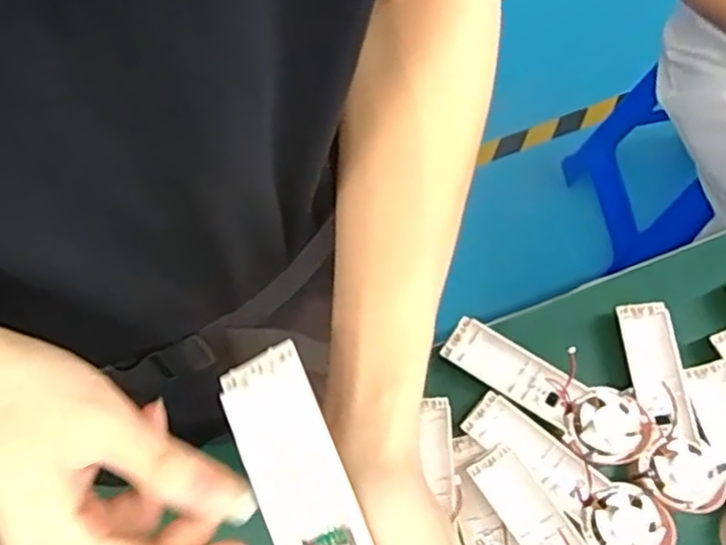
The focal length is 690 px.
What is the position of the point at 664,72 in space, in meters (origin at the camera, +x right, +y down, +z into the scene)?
(0.417, -0.274, 1.015)

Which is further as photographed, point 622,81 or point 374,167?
point 622,81

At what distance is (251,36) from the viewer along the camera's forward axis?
23.7 cm

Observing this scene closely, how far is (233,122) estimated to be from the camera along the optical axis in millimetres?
263

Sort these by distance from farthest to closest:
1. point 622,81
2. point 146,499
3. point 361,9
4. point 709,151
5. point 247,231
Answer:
1. point 622,81
2. point 709,151
3. point 247,231
4. point 146,499
5. point 361,9

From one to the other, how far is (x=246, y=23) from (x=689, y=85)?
0.90 metres

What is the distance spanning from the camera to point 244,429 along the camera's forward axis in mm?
297

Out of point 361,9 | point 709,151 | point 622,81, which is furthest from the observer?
point 622,81

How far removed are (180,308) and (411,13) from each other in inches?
6.88

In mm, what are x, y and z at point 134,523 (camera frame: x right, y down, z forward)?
(-97, 106, 279)

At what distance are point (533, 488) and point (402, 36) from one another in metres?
0.37

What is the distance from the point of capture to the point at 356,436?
0.980 ft

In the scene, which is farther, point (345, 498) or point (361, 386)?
point (361, 386)

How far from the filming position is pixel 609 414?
0.56 metres

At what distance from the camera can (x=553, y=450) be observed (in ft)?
1.86

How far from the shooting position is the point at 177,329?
35.2 cm

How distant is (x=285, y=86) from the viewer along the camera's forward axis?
10.46 inches

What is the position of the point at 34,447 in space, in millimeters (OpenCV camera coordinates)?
(-118, 62, 237)

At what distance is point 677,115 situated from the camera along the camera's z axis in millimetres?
994

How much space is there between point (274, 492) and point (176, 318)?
0.11 m

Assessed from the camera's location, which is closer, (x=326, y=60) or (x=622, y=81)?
(x=326, y=60)

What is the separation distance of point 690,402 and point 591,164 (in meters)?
0.96

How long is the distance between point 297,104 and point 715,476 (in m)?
0.47
